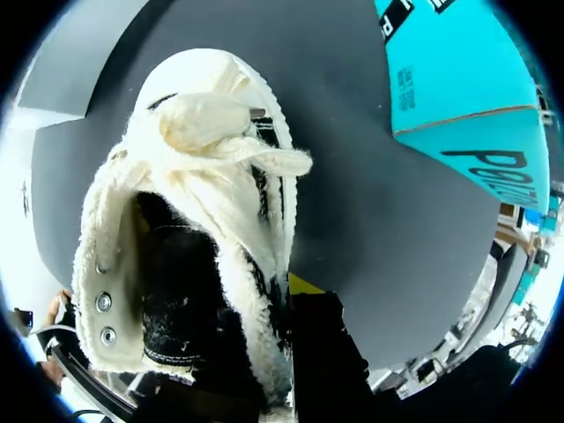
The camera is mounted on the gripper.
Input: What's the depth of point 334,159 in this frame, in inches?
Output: 6.2
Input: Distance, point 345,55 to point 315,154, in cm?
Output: 11.9
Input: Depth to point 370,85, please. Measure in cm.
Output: 14.3
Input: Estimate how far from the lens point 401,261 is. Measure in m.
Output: 0.183
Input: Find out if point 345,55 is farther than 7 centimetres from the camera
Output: Yes
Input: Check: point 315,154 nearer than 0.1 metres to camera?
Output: No
